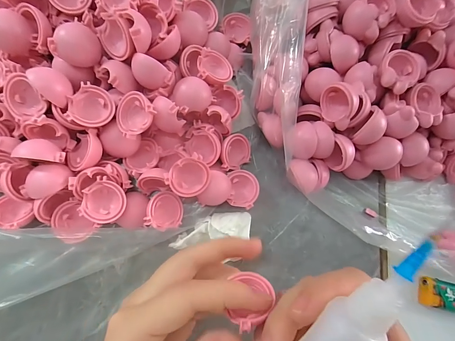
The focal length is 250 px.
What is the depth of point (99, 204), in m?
0.173
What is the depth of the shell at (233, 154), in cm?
20.6
